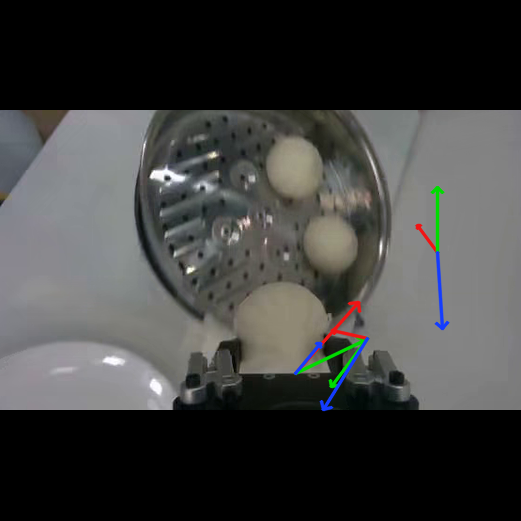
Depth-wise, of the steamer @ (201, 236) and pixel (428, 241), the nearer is the steamer @ (201, 236).
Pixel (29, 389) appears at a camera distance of 388 millimetres.
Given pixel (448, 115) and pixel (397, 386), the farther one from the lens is pixel (448, 115).
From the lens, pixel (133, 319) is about 455 millimetres away.
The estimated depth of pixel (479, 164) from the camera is 560 millimetres.
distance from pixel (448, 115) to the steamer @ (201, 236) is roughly 666 millimetres
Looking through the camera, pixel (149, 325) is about 463 millimetres away.
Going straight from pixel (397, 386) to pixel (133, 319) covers 401 millimetres.
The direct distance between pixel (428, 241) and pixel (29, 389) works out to 670 millimetres.
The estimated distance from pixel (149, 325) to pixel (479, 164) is 638 millimetres.
